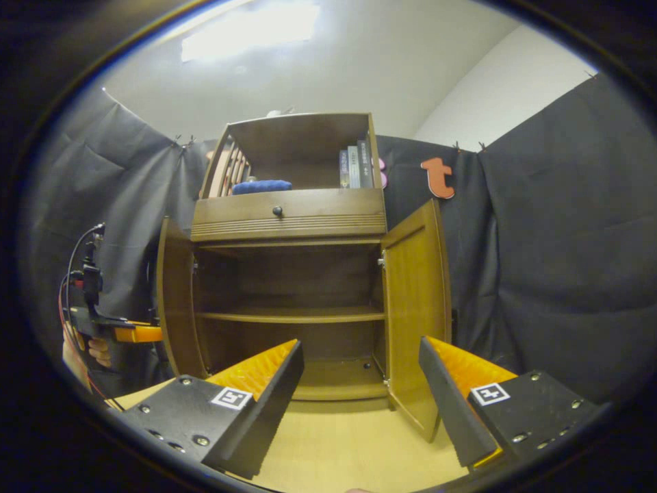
The Euclidean distance from the knob at pixel (276, 211) to the spot at (350, 368) measures 71.8 centimetres.
As far as I can tell, the knob at pixel (276, 211) is 53.9 centimetres from the camera.
Comparing how far the spot at (350, 368) and the spot at (462, 199) are from the camera, the nearer is the spot at (350, 368).
The offset in depth of the spot at (304, 171) relative to the spot at (299, 320) is 44.7 centimetres.
The image puts the spot at (481, 105) at a depth of 109.5 centimetres.
The Euclidean distance from the spot at (304, 171) to the spot at (462, 199) measures 84.6 centimetres.
The Euclidean distance from the spot at (458, 247) to the spot at (481, 105) measures 144.9 centimetres.
The z-distance from the camera to the spot at (476, 168) is 106.3 centimetres.
